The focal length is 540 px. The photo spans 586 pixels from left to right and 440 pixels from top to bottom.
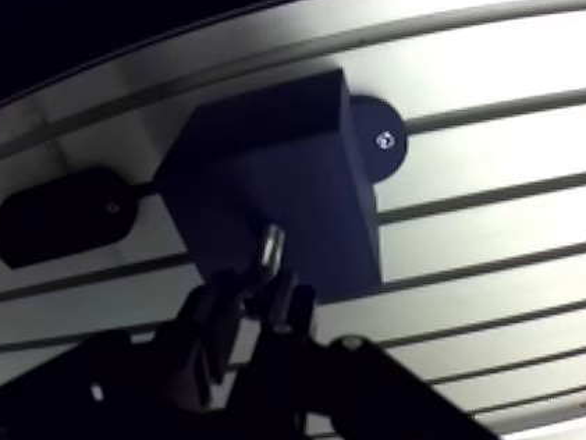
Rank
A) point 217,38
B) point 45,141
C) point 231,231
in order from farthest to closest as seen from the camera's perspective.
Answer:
point 45,141, point 217,38, point 231,231

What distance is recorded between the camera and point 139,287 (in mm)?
330

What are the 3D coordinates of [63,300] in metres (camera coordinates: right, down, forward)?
(-0.161, 0.054, 0.345)

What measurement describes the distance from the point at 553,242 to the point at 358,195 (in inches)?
6.11

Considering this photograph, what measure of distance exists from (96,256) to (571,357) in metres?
0.34

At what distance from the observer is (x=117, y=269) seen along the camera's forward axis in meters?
0.33

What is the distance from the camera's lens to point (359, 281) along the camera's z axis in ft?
0.73

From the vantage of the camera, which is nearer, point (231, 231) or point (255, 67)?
point (231, 231)

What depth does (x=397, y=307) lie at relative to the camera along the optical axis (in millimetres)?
323

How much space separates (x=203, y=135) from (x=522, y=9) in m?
0.16

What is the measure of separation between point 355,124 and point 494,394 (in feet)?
0.82

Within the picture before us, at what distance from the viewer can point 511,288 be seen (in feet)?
1.01

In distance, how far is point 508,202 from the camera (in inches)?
10.76

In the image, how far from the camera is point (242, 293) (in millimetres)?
171

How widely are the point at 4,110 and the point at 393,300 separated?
0.840 ft

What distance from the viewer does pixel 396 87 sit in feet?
0.80

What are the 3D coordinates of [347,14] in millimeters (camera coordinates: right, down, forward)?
(23, -92, 225)

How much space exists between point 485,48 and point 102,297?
0.28 metres

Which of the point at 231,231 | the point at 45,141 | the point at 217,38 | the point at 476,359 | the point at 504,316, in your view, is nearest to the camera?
the point at 231,231

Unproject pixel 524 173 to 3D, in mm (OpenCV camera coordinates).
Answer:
(121, -25, 262)

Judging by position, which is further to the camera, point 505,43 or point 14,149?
point 14,149

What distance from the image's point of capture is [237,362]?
1.180ft

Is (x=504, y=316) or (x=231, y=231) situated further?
(x=504, y=316)
